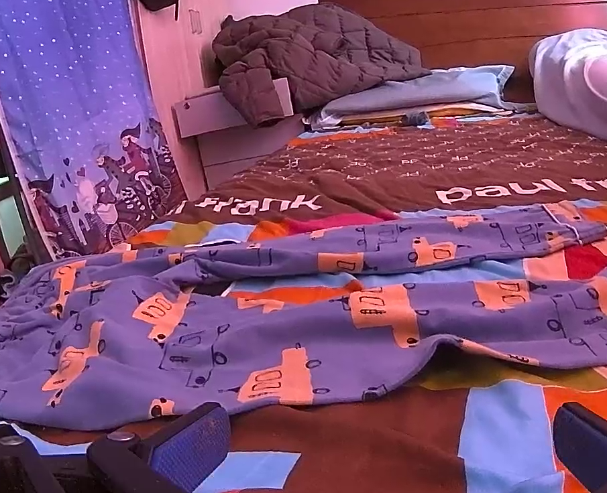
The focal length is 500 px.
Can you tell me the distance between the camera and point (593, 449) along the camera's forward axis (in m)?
0.090

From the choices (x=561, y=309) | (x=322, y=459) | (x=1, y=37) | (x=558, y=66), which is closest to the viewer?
(x=322, y=459)

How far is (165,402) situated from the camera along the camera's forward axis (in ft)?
0.870

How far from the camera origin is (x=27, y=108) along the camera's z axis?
0.981 m

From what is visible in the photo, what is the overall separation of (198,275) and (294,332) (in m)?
0.176

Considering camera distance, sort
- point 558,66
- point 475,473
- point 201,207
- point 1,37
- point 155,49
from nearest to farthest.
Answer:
point 475,473
point 201,207
point 1,37
point 558,66
point 155,49

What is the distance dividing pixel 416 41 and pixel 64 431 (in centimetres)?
190.0

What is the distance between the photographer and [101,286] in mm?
456

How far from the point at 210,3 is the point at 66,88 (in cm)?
105.5

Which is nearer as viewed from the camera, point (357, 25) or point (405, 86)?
point (405, 86)

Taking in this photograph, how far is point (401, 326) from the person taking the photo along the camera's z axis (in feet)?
1.077

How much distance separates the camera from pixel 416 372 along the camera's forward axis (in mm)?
252

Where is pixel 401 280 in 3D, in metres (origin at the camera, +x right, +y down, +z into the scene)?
(0.086, 0.030, 0.439)

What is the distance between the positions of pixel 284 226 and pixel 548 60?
1152 millimetres

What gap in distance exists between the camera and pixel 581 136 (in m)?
0.924

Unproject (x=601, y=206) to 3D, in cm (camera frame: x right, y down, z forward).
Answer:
(34.8, -5.3, 51.9)

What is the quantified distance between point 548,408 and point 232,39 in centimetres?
186.0

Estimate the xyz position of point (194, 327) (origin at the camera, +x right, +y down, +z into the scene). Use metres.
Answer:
(-0.089, 0.064, 0.399)

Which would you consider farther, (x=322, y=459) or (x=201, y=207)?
(x=201, y=207)

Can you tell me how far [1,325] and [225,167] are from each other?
143.1 cm

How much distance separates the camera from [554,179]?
2.161ft

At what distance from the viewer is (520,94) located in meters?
1.669

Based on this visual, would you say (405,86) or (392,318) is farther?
(405,86)
